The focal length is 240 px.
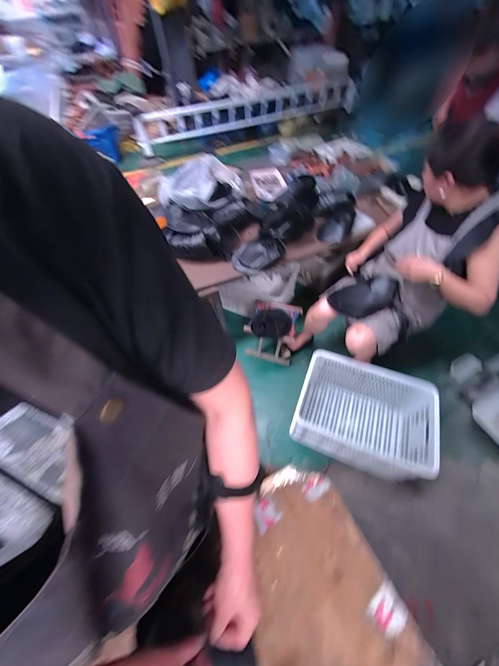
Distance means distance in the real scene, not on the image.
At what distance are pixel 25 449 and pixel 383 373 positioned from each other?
3.848ft

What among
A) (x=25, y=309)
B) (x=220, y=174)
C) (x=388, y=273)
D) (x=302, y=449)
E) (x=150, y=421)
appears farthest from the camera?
(x=220, y=174)

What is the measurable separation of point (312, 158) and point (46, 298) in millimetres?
2006

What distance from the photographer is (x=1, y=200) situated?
0.388ft

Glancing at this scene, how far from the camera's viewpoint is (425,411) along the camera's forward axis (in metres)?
1.008

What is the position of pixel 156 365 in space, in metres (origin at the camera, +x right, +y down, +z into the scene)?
(-0.081, 0.028, 0.209)

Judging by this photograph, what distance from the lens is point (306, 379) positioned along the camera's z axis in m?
1.269

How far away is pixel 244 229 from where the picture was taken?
1310 mm

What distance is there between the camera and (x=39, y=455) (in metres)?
0.142

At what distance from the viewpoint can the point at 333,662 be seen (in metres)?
0.366

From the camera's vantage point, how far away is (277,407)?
4.391 ft

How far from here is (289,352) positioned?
4.754 feet

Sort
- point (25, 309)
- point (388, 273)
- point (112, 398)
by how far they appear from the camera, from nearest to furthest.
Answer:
point (25, 309) < point (112, 398) < point (388, 273)

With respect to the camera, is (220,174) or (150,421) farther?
(220,174)

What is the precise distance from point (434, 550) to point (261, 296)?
1389mm

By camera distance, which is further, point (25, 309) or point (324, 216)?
point (324, 216)

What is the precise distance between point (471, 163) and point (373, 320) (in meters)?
0.619

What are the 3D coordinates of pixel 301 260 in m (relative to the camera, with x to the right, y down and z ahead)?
(0.354, -0.488, 1.638)

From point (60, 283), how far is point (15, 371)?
5.2cm

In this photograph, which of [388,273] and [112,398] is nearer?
[112,398]

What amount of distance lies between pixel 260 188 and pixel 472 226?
3.755 feet

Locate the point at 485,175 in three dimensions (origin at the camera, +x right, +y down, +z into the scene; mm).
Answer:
(835, -556, 856)

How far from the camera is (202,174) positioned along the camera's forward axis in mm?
1279
